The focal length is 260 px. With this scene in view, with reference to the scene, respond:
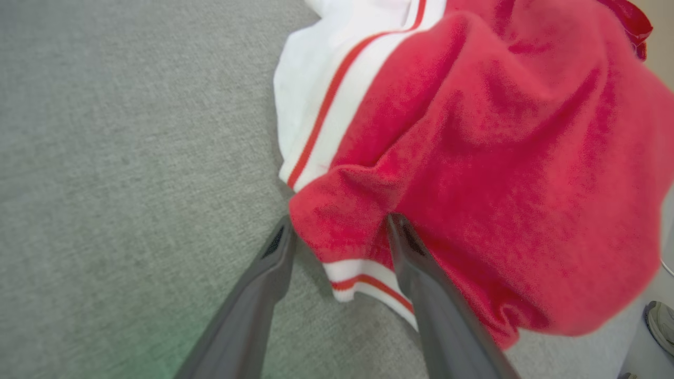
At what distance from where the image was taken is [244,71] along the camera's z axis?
136 millimetres

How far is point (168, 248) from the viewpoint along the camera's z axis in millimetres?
86

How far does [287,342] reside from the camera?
0.277 feet

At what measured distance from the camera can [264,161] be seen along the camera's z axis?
112 mm

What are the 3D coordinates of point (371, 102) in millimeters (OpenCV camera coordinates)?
(11, -24, 76)

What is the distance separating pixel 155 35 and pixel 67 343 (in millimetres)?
142

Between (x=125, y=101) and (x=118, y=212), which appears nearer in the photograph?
(x=118, y=212)

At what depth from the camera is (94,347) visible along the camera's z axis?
0.070m

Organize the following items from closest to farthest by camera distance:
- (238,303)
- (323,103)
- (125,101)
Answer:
(238,303), (323,103), (125,101)

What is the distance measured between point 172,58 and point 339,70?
0.330 feet

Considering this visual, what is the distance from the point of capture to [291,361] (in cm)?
8.2

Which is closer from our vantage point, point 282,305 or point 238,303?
point 238,303

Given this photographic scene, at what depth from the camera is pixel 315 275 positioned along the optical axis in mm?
96

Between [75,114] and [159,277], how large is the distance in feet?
0.261

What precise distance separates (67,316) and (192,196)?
0.049 m

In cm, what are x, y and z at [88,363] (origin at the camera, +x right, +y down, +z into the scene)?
(-6.8, 5.0, 6.8)

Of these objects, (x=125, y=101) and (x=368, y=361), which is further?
(x=125, y=101)

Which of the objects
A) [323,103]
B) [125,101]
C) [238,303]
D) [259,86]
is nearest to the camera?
[238,303]

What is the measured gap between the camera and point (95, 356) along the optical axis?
2.71 inches

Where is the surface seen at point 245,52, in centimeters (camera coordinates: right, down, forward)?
(-4.9, -7.3, 14.3)

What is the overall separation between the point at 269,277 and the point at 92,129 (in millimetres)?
95

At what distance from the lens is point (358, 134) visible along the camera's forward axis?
0.079 m

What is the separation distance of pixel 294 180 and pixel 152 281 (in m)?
0.055
